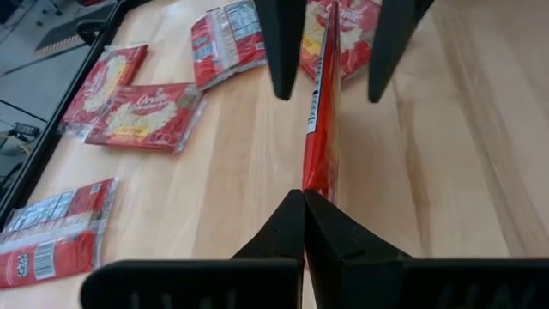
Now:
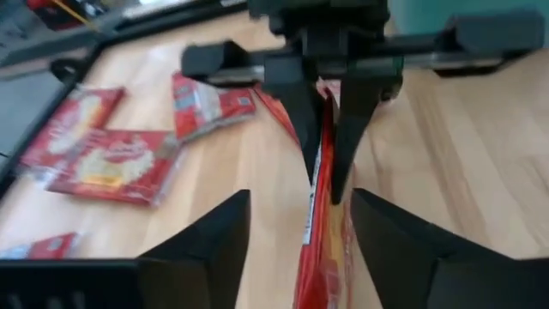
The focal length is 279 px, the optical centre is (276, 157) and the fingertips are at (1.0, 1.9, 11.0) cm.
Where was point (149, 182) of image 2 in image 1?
[173, 130]
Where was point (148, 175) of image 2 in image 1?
[172, 124]
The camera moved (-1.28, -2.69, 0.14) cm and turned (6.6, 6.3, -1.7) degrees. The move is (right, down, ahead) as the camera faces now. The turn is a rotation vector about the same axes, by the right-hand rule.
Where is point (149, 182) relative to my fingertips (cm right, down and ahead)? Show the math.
Same point in image 1: (173, 130)
Lens distortion: small
Without the rotation = (173, 130) rotated by (-6.6, -6.3, 1.7) degrees = (138, 158)
Disparity in y = 158 - 182 = -24 px
Pixels from centre = 158 - 157 = 1 px
Depth = (focal length × move down - pixels from centre × move ahead) / disparity = (279 × (-2.69) - 1 × 0.14) / (-24) = (-750.51 - 0.14) / (-24) = -750.65 / (-24) = 31.3 cm
Right of the camera = (x - centre x) × depth / focal length = (149 - 276) × 31.3 / 279 = -14.2 cm
Down from the camera = (y - centre y) × depth / focal length = (182 - 157) × 31.3 / 279 = 2.8 cm
From the fingertips = (right, down, depth) - fingertips = (-14.2, 2.8, 31.3) - (1.0, 1.9, 11.0) = (-15.2, 0.9, 20.3) cm
Between the fingers? no
